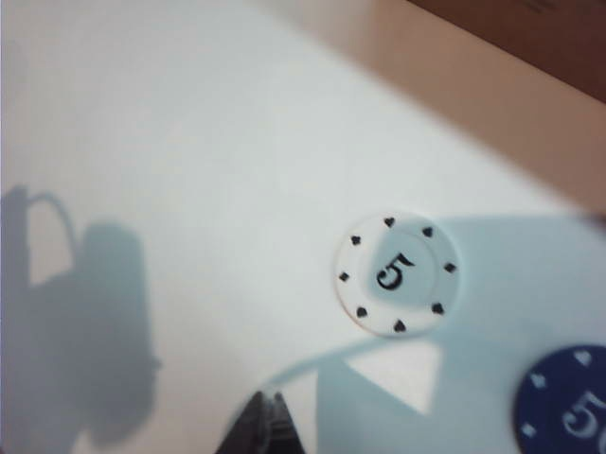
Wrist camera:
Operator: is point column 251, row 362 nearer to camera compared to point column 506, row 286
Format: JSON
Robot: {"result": false}
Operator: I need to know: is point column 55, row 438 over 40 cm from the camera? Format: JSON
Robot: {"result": false}
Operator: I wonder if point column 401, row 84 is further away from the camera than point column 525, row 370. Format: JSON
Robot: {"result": true}
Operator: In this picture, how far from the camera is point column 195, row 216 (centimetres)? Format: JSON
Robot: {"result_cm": 16.9}
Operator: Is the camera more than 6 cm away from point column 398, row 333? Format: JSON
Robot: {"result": true}
